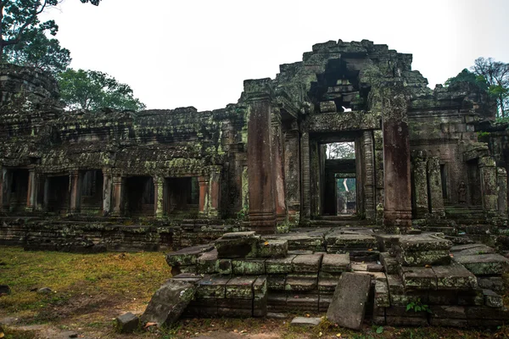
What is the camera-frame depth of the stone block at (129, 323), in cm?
416.0
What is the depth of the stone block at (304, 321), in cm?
426.2
